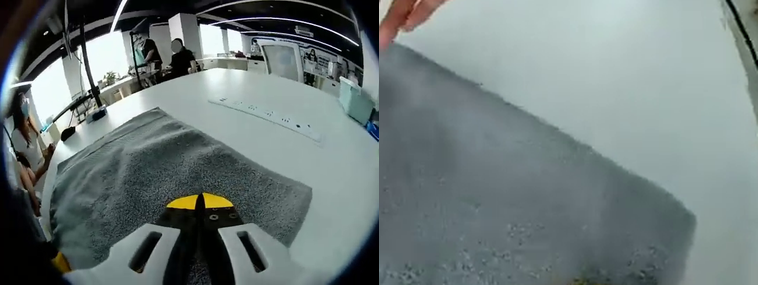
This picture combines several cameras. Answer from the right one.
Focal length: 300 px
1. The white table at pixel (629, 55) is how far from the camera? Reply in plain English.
The white table at pixel (629, 55) is at a depth of 26.5 cm.
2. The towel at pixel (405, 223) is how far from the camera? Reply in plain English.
The towel at pixel (405, 223) is at a depth of 11.4 cm.
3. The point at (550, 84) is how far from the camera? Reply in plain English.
The point at (550, 84) is at a depth of 20.5 cm.
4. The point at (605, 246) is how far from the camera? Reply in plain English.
The point at (605, 246) is at a depth of 13.5 cm.
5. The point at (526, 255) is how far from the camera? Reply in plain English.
The point at (526, 255) is at a depth of 12.2 cm.
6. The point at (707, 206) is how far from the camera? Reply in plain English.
The point at (707, 206) is at a depth of 17.2 cm.
